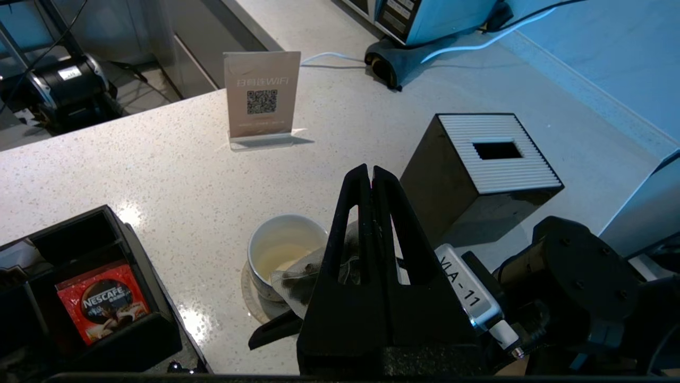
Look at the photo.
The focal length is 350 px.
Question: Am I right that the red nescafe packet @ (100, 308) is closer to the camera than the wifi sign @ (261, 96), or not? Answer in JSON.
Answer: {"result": true}

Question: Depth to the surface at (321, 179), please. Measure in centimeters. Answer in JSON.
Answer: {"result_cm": 55}

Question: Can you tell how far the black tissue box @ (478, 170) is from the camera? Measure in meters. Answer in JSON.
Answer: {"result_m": 0.42}

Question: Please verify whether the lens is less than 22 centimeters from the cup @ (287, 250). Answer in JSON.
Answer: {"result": false}

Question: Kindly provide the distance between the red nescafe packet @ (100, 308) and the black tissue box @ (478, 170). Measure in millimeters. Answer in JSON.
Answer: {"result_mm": 432}

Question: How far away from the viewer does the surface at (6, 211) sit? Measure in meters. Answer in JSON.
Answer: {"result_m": 0.41}

